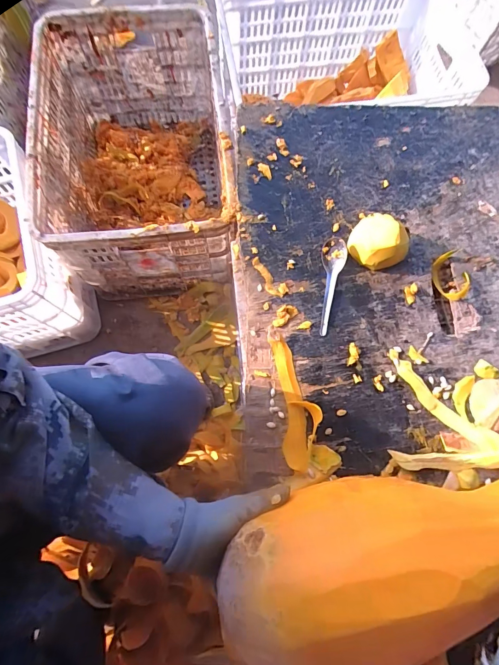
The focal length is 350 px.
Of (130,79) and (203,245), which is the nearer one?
(203,245)

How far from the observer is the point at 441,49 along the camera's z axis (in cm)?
82.3

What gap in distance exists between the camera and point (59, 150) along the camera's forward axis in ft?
2.487

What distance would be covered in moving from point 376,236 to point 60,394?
49.2 centimetres

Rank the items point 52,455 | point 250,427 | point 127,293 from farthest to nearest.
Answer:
point 127,293 → point 250,427 → point 52,455

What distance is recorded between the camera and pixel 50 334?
0.757 m

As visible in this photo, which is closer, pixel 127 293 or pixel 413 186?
pixel 413 186

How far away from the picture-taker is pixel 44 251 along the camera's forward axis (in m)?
0.682

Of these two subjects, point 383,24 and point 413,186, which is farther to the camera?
point 383,24

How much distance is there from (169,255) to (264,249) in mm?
215

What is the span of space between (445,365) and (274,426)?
280 mm

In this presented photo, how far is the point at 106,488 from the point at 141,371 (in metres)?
0.121

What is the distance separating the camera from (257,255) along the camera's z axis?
22.81 inches

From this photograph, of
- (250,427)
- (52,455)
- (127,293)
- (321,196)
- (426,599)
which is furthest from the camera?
(127,293)

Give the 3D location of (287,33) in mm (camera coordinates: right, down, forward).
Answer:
(93, -745, 872)

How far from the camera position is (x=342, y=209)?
2.000 ft

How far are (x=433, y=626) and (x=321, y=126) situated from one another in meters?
0.724

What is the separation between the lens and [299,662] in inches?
11.71

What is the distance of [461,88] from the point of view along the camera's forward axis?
0.728m

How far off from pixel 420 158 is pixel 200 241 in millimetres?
430

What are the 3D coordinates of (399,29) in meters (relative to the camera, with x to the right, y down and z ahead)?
(0.379, -0.768, 0.888)

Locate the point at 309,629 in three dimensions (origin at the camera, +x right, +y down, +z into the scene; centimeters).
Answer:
(5.1, 25.2, 29.9)

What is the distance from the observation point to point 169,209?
0.905 metres
